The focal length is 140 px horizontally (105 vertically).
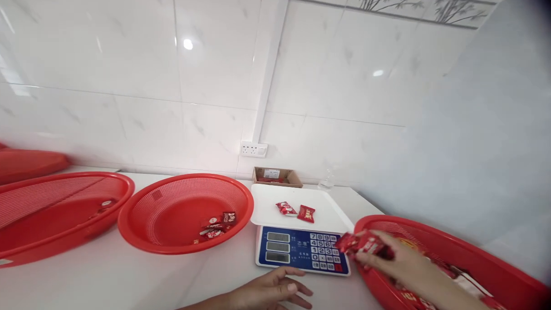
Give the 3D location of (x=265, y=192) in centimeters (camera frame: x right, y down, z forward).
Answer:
(-3.8, 18.2, 51.4)

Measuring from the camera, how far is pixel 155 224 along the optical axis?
368 mm

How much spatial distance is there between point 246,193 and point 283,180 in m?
0.333

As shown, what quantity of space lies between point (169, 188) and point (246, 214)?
0.290m

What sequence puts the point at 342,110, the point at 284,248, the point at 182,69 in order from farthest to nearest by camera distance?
the point at 342,110 > the point at 182,69 > the point at 284,248

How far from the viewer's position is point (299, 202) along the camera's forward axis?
50.1cm

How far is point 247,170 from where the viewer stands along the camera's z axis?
0.711m

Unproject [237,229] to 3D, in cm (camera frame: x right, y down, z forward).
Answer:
(-8.9, 23.4, 31.9)

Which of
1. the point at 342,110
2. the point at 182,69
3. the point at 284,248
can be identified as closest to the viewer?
the point at 284,248

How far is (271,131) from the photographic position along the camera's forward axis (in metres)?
0.627

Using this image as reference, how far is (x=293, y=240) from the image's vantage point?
385 mm

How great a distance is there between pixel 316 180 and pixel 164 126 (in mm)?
791

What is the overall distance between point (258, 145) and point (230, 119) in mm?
189

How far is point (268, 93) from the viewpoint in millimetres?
551

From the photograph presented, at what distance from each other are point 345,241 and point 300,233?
5.52 inches

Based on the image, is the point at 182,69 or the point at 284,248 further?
the point at 182,69

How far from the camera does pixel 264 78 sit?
520 mm

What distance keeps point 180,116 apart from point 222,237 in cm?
58.4

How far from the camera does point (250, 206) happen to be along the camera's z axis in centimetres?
41.0

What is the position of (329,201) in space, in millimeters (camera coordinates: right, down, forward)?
(181, 218, 533)

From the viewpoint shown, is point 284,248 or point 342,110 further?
point 342,110

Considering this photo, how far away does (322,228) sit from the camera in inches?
16.67
